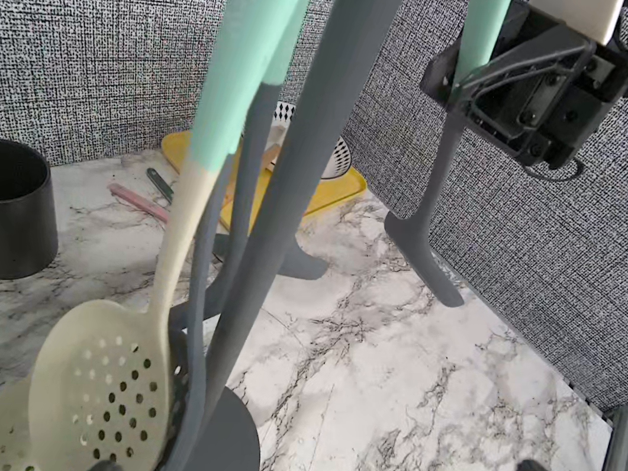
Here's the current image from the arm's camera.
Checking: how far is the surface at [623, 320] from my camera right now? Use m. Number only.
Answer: 0.579
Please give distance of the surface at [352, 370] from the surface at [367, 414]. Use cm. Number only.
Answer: 4.9
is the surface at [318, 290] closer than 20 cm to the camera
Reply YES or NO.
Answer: NO
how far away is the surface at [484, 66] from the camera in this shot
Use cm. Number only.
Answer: 21.3
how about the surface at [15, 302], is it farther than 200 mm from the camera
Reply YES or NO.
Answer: YES
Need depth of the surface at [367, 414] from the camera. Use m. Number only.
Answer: 0.424
